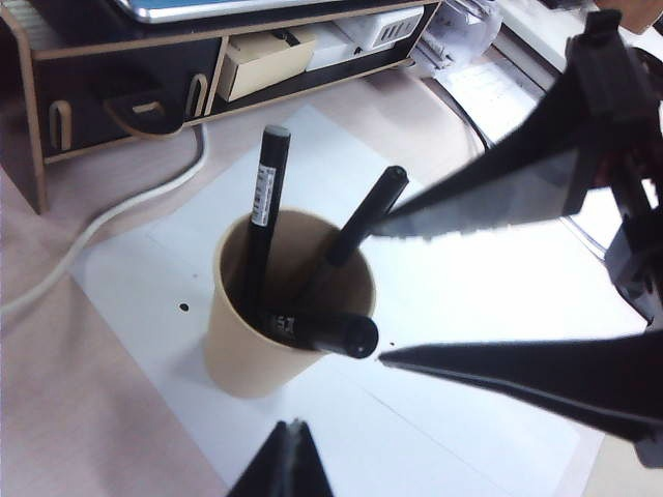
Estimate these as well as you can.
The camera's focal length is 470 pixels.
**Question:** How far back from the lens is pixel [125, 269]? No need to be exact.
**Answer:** 28cm.

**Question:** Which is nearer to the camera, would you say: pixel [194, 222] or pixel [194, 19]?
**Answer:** Pixel [194, 19].

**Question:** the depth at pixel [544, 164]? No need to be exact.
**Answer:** 15cm.

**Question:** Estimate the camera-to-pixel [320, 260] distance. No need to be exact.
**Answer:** 23cm.

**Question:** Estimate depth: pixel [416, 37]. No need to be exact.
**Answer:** 45cm.

